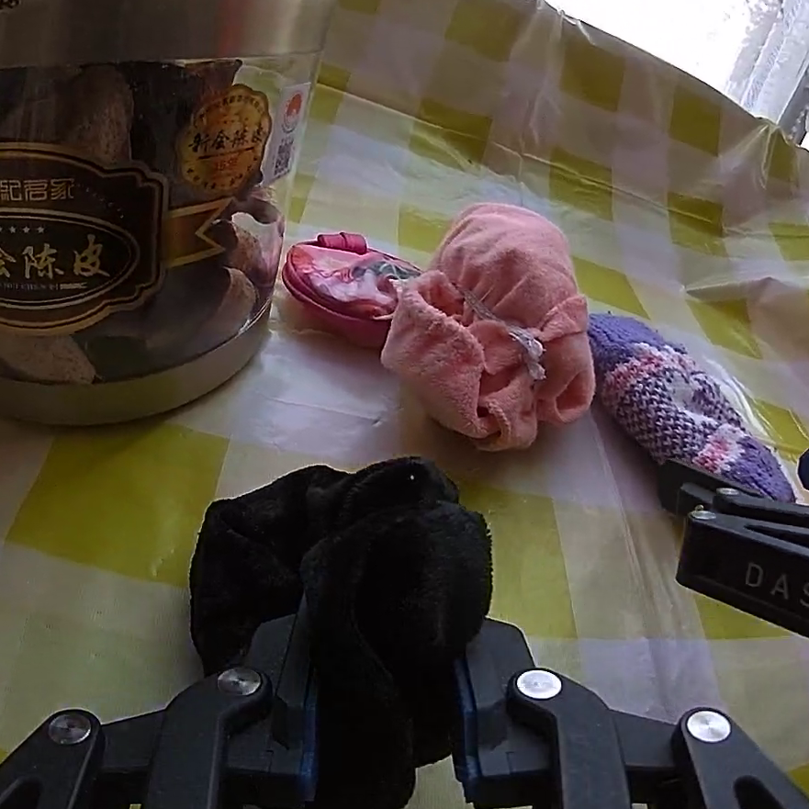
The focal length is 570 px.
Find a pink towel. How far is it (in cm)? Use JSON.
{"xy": [497, 286], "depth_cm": 18.6}
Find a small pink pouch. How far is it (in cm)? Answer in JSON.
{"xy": [344, 281], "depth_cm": 22.4}
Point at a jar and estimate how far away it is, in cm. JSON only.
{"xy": [105, 66], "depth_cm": 9.2}
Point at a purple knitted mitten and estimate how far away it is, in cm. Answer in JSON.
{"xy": [656, 389], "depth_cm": 21.3}
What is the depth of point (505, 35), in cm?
36.5
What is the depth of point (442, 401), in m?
0.171
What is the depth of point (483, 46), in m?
0.366
